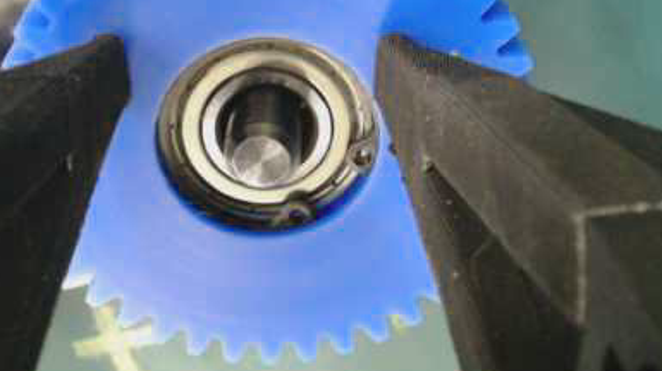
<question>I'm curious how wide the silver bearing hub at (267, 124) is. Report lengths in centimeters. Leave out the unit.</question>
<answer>3.3</answer>
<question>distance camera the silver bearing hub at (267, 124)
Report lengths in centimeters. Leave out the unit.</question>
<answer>16.4</answer>
